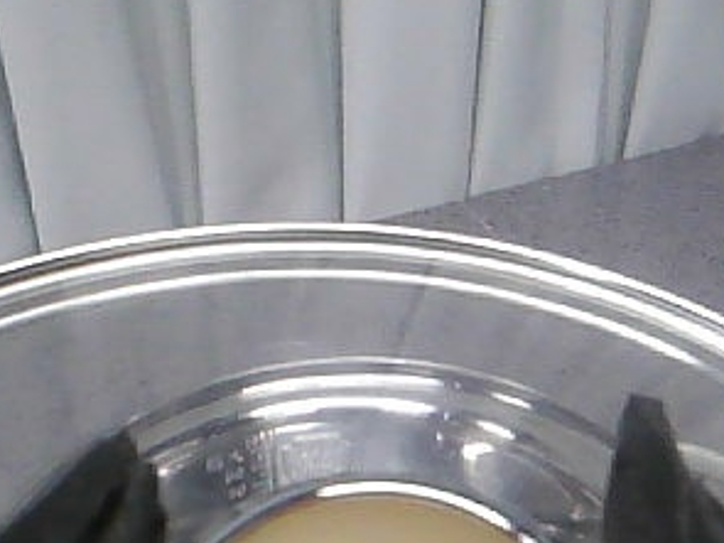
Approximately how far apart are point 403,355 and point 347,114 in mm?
558

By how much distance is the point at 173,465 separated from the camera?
0.166 m

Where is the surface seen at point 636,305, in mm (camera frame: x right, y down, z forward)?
(44, 5, 189)

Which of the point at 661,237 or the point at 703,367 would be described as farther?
the point at 661,237

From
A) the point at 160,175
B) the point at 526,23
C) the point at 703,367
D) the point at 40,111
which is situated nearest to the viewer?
the point at 703,367

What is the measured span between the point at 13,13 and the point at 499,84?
314 millimetres

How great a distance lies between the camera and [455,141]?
790 mm

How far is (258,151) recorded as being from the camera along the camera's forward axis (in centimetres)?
73.3

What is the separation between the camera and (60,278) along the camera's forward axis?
18.8cm

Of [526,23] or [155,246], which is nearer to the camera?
[155,246]

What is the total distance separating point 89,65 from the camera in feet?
2.115

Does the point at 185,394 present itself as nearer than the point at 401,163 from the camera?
Yes

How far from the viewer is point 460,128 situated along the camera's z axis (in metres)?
0.786

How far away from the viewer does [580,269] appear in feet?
0.637

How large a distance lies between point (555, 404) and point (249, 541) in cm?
9.0

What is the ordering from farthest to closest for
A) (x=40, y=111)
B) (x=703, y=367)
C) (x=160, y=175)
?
(x=160, y=175) → (x=40, y=111) → (x=703, y=367)

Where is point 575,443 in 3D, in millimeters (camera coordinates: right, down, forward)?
(33, 26, 182)

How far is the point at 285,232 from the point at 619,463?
0.296ft

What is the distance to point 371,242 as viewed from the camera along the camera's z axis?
19.8 centimetres

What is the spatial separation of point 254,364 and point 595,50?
65.0 centimetres

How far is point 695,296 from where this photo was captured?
71.7cm

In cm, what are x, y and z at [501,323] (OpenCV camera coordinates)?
(2.3, 0.8, 19.4)
